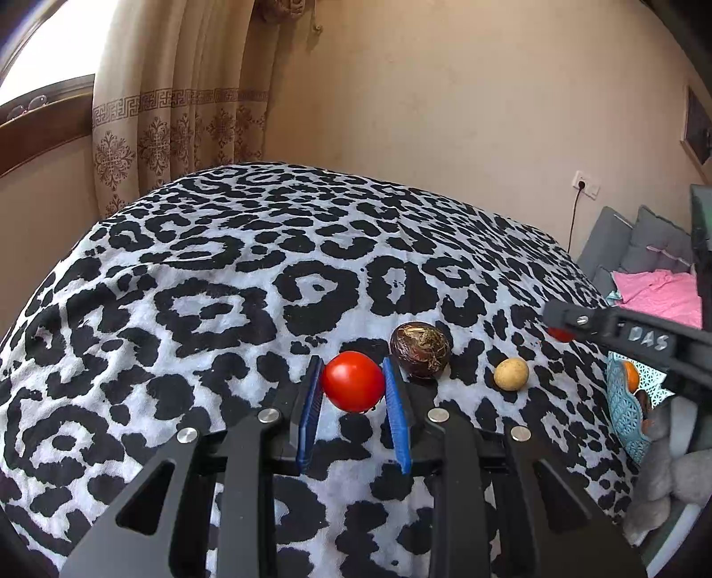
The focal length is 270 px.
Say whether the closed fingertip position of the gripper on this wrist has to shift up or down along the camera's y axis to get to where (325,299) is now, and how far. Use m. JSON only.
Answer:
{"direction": "up", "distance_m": 0.030}

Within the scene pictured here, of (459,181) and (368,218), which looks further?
(459,181)

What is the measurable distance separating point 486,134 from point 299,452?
124.7 cm

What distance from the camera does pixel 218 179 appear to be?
0.351m

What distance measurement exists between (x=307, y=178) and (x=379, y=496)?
0.419 metres

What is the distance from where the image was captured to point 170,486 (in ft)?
0.142

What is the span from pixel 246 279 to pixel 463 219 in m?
0.351

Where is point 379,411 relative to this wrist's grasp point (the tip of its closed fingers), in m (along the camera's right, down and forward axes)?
(0.016, 0.036, 0.022)

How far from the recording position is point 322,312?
203mm

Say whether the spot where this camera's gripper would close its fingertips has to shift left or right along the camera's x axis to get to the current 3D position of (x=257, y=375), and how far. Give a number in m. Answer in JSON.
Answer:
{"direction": "left", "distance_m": 0.057}

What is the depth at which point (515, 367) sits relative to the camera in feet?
0.562

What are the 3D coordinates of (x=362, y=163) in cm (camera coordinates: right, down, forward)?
(3.9, -56.7, 109.7)

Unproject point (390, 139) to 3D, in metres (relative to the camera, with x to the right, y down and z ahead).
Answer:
(0.156, -0.648, 1.014)

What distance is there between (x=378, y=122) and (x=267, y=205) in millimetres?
920

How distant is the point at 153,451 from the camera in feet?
0.325

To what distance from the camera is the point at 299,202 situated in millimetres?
339

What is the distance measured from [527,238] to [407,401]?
483 mm

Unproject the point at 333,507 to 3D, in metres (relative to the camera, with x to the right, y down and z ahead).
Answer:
(-0.009, 0.105, 0.105)

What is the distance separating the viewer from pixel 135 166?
0.424 metres

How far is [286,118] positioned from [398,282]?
3.762 ft

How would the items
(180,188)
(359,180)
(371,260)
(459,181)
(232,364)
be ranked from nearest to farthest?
(232,364) < (371,260) < (180,188) < (359,180) < (459,181)

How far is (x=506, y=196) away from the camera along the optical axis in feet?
3.417

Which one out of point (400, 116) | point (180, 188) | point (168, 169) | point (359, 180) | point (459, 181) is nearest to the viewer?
point (180, 188)

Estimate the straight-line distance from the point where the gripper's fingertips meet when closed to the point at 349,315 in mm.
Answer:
78

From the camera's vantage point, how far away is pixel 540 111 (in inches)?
30.42

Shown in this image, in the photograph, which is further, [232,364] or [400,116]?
[400,116]
